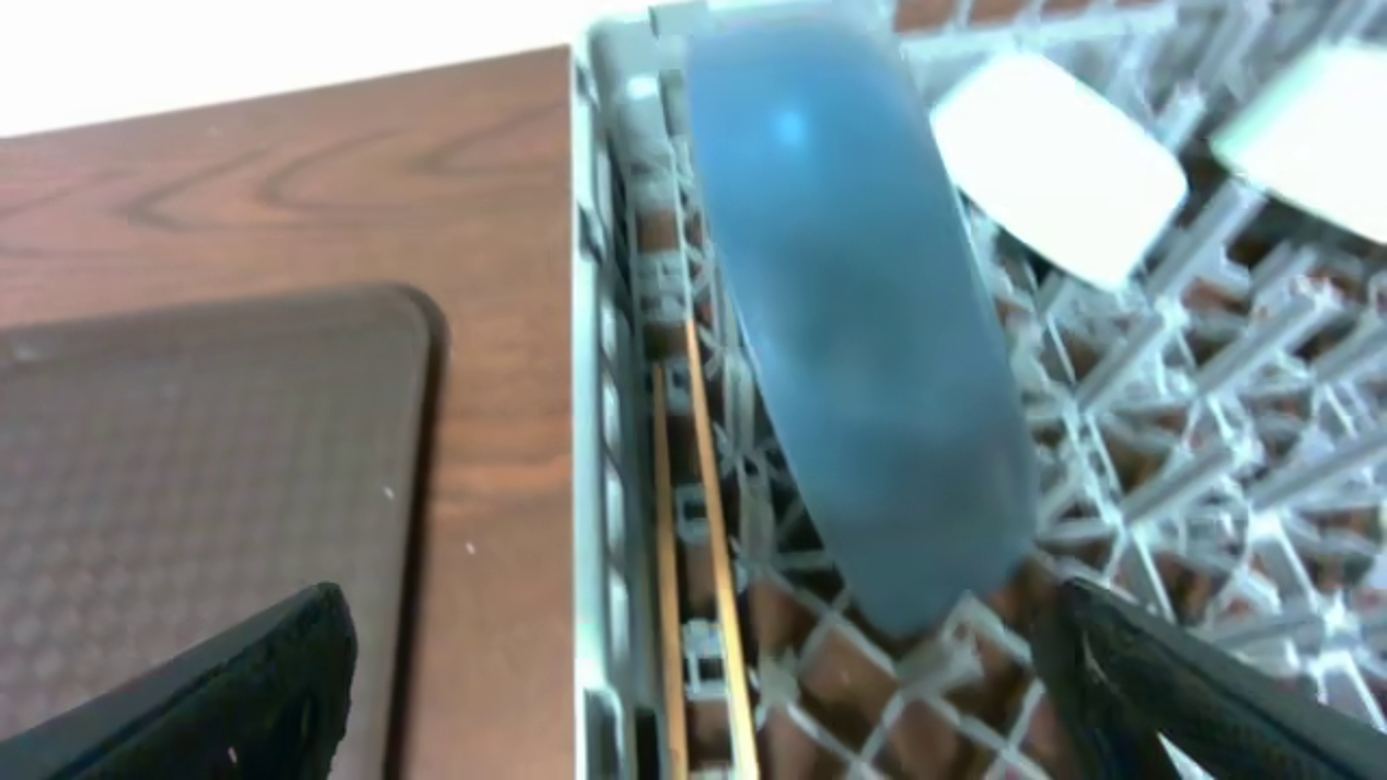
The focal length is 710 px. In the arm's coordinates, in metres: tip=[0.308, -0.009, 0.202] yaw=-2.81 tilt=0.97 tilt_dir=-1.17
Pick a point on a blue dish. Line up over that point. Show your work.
Blue dish: at (867, 349)
Where the gripper would land: (742, 749)
Error right in the image ≈ 0.034 m
Error up in the image ≈ 0.063 m
Image right, in the arm's axes = (cos(yaw), sin(yaw)) = (cos(-2.81), sin(-2.81)) = (-0.946, -0.326)
Image up, in the arm's axes = (-sin(yaw), cos(yaw)) = (0.326, -0.946)
Move = error right × image right + error up × image up = 0.034 × (-0.946, -0.326) + 0.063 × (0.326, -0.946) = (-0.012, -0.071) m
New position = tip + move = (0.308, -0.009) + (-0.012, -0.071) = (0.296, -0.080) m
Distance to move = √((-0.012)² + (-0.071)²) = 0.072 m
Already lined up (within 0.02 m)? 0.072 ≥ 0.02, so no
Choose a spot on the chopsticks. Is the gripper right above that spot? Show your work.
Chopsticks: at (720, 560)
Where the gripper would land: (742, 749)
Error right in the image ≈ -0.007 m
Error up in the image ≈ 0.072 m
Image right, in the arm's axes = (cos(yaw), sin(yaw)) = (cos(-2.81), sin(-2.81)) = (-0.946, -0.326)
Image up, in the arm's axes = (-sin(yaw), cos(yaw)) = (0.326, -0.946)
Move = error right × image right + error up × image up = -0.007 × (-0.946, -0.326) + 0.072 × (0.326, -0.946) = (0.030, -0.066) m
New position = tip + move = (0.308, -0.009) + (0.030, -0.066) = (0.338, -0.075) m
Distance to move = √(0.030² + (-0.066)²) = 0.072 m
Lined up (within 0.02 m)? 0.072 ≥ 0.02, so no
